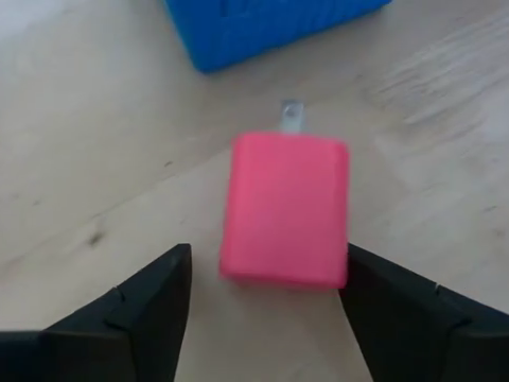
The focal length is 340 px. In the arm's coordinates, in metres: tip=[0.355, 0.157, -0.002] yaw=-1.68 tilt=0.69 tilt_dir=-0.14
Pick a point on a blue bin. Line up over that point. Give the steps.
Blue bin: pixel (230, 30)
Going straight down, the gripper lands at: (261, 254)
Error right in the picture ≈ -0.010 m
Error up in the picture ≈ 0.072 m
Picture right, in the arm's axes = (cos(yaw), sin(yaw)) = (cos(-1.68), sin(-1.68)) = (-0.109, -0.994)
Picture up, in the arm's axes = (-sin(yaw), cos(yaw)) = (0.994, -0.109)
Move = error right × picture right + error up × picture up = -0.010 × (-0.109, -0.994) + 0.072 × (0.994, -0.109) = (0.073, 0.002) m
Goal = tip + move = (0.355, 0.157) + (0.073, 0.002) = (0.428, 0.159) m
Length of the move = √(0.073² + 0.002²) = 0.073 m
Lined up to begin with (within 0.02 m)? 0.073 ≥ 0.02, so no
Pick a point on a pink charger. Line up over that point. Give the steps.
Pink charger: pixel (284, 240)
Going straight down, the gripper lands at: (261, 254)
Error right in the picture ≈ 0.003 m
Error up in the picture ≈ -0.001 m
Picture right, in the arm's axes = (cos(yaw), sin(yaw)) = (cos(-1.68), sin(-1.68)) = (-0.109, -0.994)
Picture up, in the arm's axes = (-sin(yaw), cos(yaw)) = (0.994, -0.109)
Move = error right × picture right + error up × picture up = 0.003 × (-0.109, -0.994) + (-0.001) × (0.994, -0.109) = (-0.001, -0.003) m
Goal = tip + move = (0.355, 0.157) + (-0.001, -0.003) = (0.354, 0.154) m
Length of the move = √((-0.001)² + (-0.003)²) = 0.003 m
Lined up to begin with (within 0.02 m)? 0.003 < 0.02, so yes
